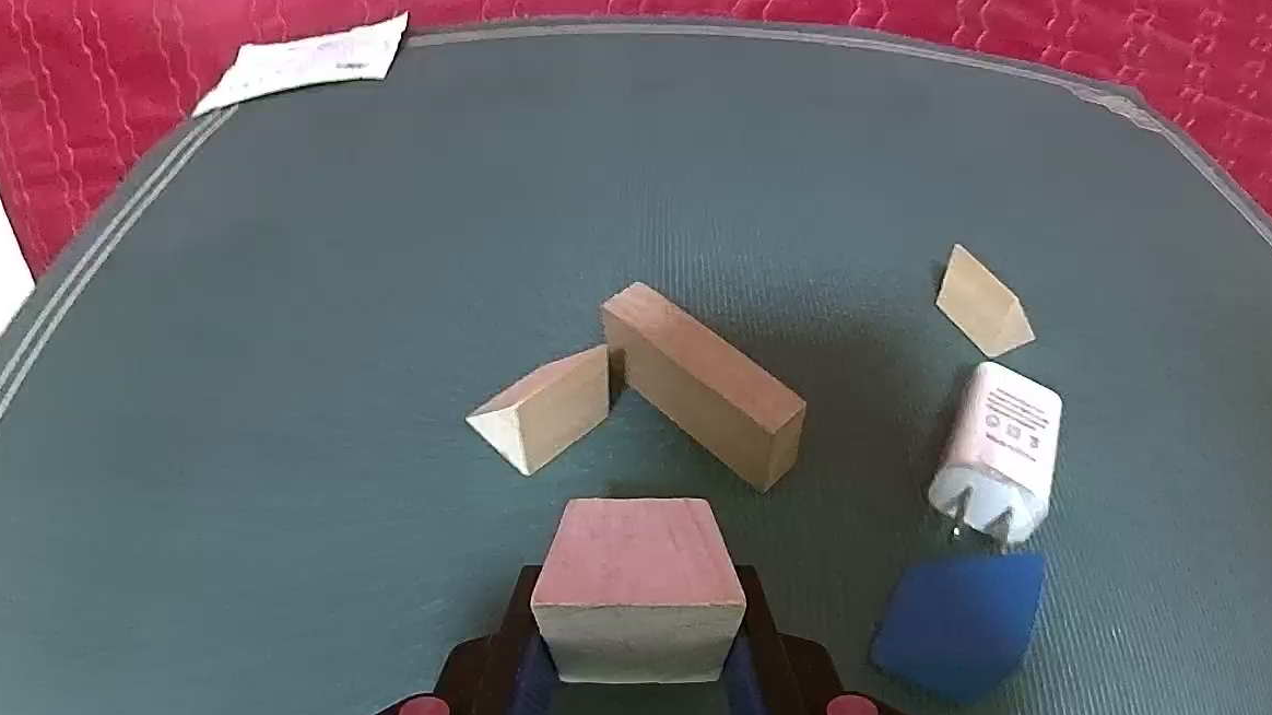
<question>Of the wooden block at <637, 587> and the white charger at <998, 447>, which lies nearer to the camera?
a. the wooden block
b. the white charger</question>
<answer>a</answer>
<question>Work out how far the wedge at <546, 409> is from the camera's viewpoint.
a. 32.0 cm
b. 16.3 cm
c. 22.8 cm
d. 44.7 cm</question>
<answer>b</answer>
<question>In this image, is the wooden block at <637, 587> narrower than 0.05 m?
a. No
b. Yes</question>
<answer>b</answer>
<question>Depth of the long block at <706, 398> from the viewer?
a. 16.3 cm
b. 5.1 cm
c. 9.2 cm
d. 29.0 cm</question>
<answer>a</answer>
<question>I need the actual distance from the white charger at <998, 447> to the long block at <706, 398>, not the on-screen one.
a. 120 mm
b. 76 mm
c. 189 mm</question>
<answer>b</answer>
